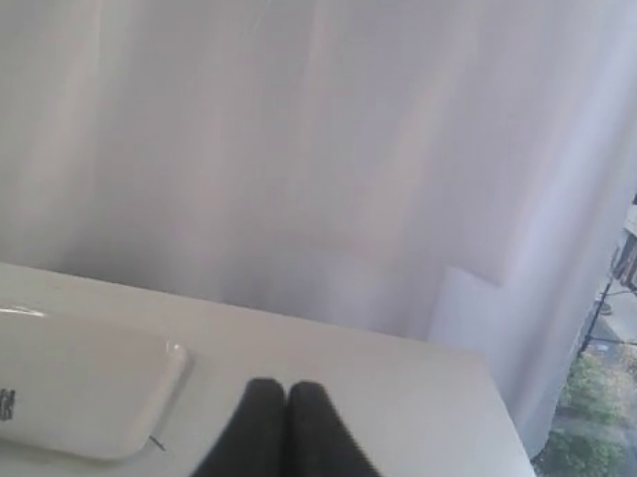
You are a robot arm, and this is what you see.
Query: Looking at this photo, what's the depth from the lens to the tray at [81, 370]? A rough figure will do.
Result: About 631 millimeters from the camera.
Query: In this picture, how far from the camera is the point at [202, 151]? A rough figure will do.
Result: I'd say 776 millimeters.
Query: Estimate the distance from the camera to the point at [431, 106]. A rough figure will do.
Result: About 740 millimeters.
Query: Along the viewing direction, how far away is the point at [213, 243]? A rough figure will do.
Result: 817 millimeters.
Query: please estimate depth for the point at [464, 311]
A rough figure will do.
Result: Somewhere near 824 millimeters.
